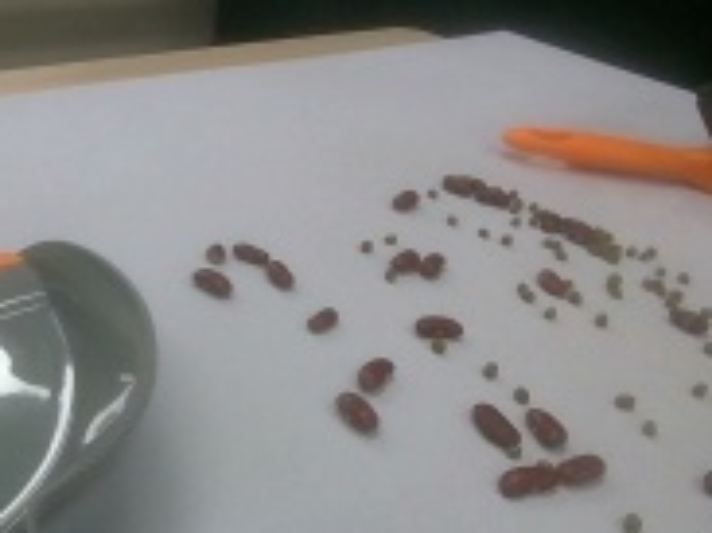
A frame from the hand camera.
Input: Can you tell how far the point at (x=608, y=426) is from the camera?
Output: 0.271 m
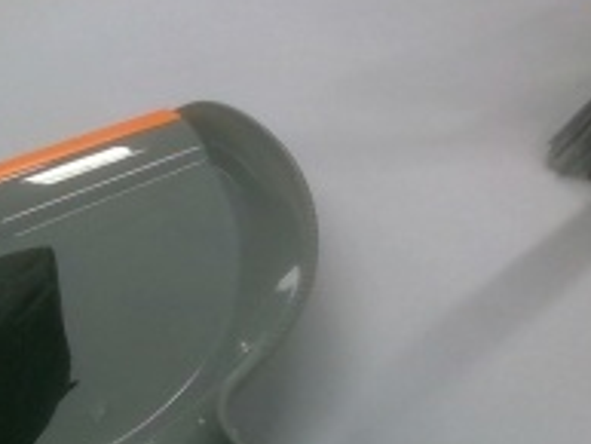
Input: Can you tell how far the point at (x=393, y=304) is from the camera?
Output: 0.205 m
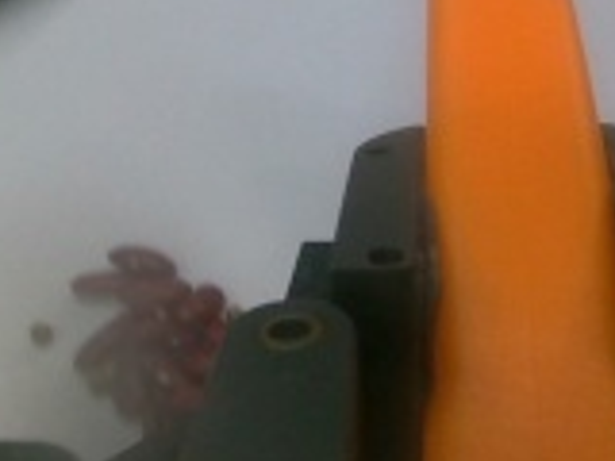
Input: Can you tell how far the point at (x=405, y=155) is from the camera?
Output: 0.106 m
